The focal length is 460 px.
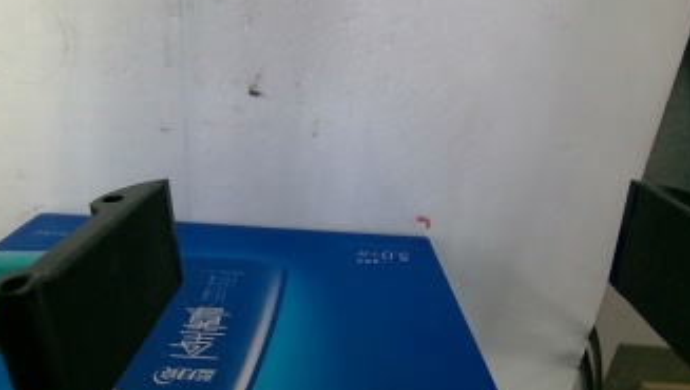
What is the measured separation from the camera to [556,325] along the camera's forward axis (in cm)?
34.5

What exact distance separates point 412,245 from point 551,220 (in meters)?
0.101

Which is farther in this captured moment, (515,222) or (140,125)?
(515,222)

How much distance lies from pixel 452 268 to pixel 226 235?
0.154 metres

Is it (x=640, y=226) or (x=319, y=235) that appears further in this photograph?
(x=319, y=235)

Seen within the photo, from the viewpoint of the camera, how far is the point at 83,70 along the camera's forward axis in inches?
10.00

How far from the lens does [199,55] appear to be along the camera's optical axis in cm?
25.5

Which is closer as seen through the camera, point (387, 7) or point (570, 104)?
point (387, 7)

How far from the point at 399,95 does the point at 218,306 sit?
0.154 meters

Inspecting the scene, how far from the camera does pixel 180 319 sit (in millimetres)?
203

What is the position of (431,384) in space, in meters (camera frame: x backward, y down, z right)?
(-0.184, 0.076, 0.035)

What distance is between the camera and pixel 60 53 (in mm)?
250

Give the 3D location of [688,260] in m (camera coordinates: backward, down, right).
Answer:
(-0.079, 0.012, 0.061)

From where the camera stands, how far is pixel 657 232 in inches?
3.39

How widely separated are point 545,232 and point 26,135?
331mm

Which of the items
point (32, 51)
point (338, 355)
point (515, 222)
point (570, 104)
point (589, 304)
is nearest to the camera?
point (338, 355)

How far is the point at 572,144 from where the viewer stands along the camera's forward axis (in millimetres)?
290

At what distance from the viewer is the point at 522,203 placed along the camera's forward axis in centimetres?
30.4

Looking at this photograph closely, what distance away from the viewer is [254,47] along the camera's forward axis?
0.255 meters

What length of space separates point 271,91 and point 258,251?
93 millimetres

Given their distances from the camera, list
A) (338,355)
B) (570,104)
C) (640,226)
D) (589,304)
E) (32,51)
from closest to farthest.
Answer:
1. (640,226)
2. (338,355)
3. (32,51)
4. (570,104)
5. (589,304)

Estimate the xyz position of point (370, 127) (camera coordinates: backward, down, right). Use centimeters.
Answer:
(-27.7, -4.1, 1.6)

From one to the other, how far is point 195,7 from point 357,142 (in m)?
0.117
